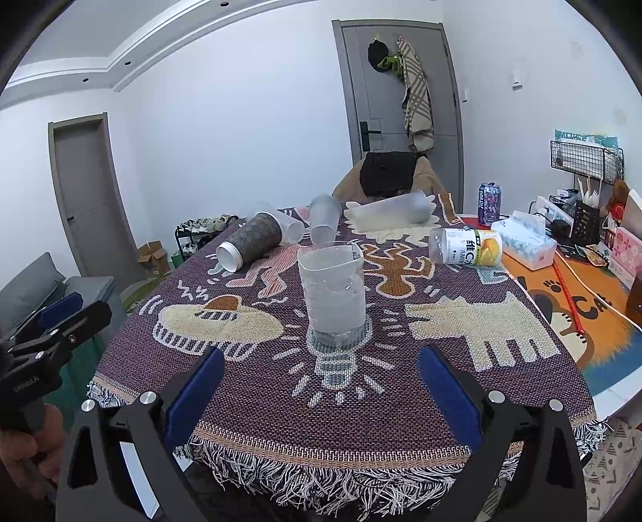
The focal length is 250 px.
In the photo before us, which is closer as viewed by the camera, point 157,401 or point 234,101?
point 157,401

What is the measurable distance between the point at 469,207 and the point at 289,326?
1883 millimetres

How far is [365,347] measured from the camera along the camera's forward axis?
0.265 m

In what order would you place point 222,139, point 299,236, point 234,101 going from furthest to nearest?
point 222,139 → point 234,101 → point 299,236

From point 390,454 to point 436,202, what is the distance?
2.118ft

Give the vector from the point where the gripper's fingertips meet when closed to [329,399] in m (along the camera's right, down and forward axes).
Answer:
(0.007, 0.081, 0.082)

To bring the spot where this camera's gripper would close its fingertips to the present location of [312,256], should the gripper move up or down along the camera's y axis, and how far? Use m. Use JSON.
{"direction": "up", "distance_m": 0.056}

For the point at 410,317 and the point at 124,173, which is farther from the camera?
the point at 124,173

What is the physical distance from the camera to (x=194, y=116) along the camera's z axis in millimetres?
1651

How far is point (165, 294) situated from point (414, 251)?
19.17 inches

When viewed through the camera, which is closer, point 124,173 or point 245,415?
point 245,415

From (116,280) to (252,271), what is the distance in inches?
106.19

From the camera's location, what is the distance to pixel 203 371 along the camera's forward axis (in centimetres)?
9.0

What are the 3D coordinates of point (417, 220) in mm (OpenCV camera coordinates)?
(240, -136, 566)

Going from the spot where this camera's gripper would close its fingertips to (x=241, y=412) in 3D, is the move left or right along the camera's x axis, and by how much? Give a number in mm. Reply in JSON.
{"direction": "left", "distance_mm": 78}

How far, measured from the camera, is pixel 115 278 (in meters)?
2.062

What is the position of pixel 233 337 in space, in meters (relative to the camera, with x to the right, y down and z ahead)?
(-0.114, 0.082, 0.303)

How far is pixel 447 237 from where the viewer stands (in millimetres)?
364

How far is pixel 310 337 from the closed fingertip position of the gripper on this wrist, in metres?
0.168

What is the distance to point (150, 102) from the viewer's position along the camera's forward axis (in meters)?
1.554

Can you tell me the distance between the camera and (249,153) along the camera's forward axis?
1.805m

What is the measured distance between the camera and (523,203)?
89.7 cm

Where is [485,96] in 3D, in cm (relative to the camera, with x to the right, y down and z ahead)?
(101.2, -109.8, 95.0)

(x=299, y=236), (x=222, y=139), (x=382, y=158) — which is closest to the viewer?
(x=299, y=236)

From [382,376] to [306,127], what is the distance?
190.2 cm

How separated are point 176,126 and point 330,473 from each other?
2.579 metres

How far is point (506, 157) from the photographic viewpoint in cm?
96.2
